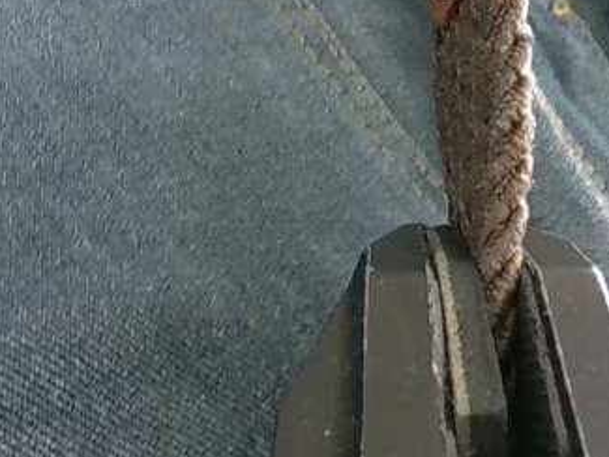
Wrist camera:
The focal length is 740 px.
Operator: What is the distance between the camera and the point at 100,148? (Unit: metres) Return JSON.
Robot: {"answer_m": 0.124}
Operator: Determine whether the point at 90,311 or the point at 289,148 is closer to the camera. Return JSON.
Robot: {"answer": "point at 90,311"}
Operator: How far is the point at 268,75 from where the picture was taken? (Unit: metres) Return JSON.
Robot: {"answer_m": 0.150}
